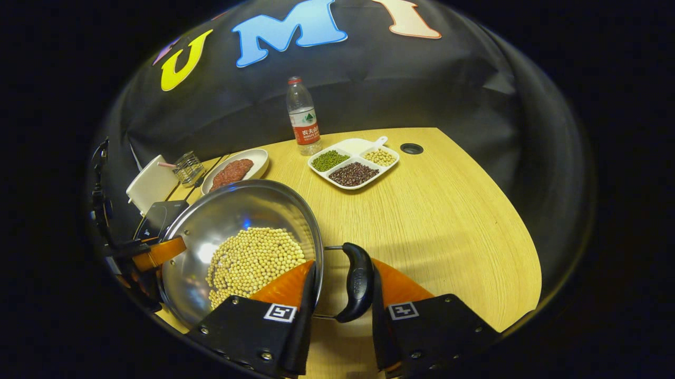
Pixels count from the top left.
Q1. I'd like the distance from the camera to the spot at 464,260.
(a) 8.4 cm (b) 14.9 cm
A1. (b) 14.9 cm

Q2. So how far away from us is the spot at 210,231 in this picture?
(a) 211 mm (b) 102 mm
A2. (a) 211 mm

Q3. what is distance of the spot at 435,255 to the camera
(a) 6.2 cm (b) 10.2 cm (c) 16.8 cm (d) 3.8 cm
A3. (c) 16.8 cm

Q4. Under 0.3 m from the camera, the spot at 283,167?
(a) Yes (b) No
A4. (b) No

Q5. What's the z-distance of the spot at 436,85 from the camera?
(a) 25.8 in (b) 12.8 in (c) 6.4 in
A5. (b) 12.8 in

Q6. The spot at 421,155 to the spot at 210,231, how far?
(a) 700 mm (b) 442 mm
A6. (b) 442 mm

